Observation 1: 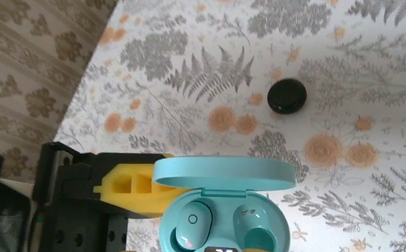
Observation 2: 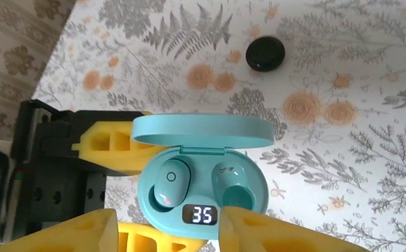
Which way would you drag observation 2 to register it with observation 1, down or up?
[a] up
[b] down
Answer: b
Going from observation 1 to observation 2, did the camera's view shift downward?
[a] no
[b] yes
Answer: b
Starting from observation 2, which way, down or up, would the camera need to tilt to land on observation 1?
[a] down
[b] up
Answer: b
